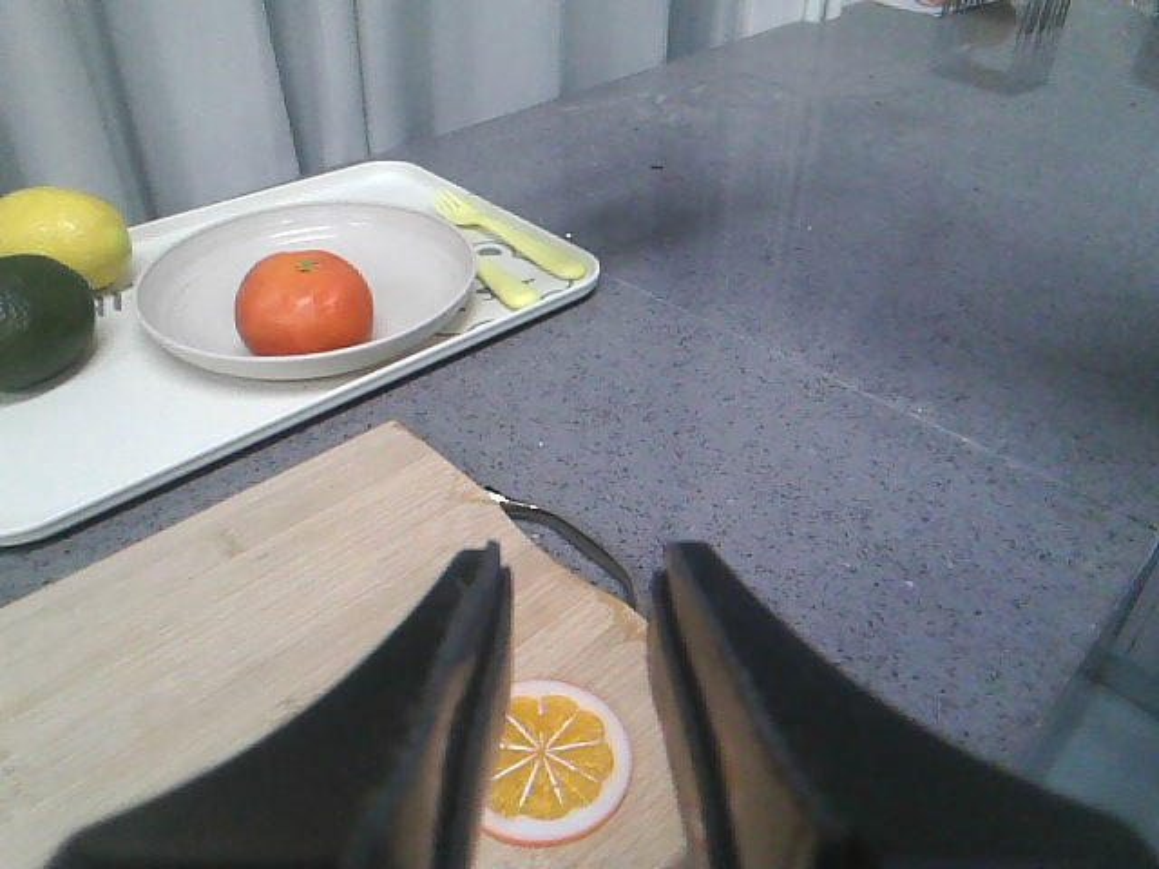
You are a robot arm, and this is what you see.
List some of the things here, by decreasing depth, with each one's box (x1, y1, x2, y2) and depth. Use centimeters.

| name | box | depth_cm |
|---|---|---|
| yellow fork | [435, 190, 587, 279] | 66.7 |
| white plate | [136, 203, 476, 380] | 59.1 |
| yellow knife | [478, 255, 540, 310] | 56.9 |
| yellow lemon | [0, 186, 132, 291] | 52.9 |
| white tray | [0, 161, 599, 547] | 46.1 |
| dark green avocado | [0, 253, 94, 391] | 46.0 |
| orange fruit | [235, 250, 373, 355] | 45.9 |
| wooden cutting board | [0, 424, 683, 869] | 32.2 |
| orange fruit | [484, 679, 630, 845] | 28.9 |

